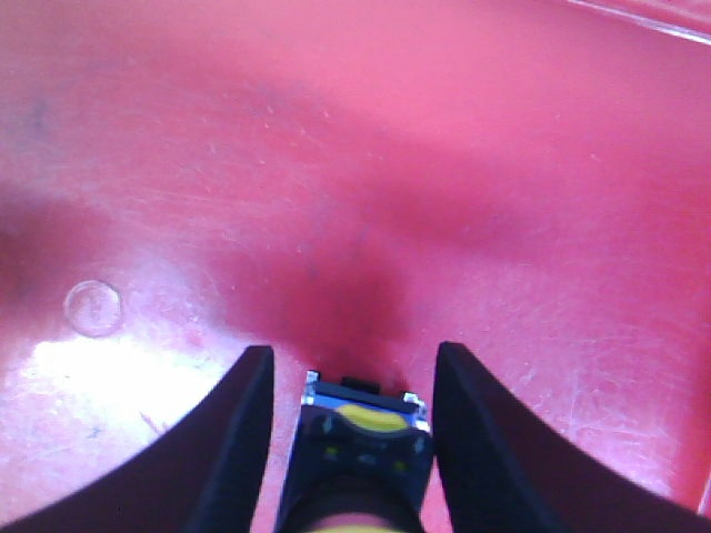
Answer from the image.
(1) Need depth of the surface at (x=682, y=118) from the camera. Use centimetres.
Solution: about 14.9 centimetres
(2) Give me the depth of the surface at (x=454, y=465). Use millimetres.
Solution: about 103 millimetres
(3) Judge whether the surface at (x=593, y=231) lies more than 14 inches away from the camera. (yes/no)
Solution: no
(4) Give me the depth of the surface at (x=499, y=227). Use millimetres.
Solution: about 152 millimetres
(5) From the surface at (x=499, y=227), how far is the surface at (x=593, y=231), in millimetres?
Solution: about 26 millimetres
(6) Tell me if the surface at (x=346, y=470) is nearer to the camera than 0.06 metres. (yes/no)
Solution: no
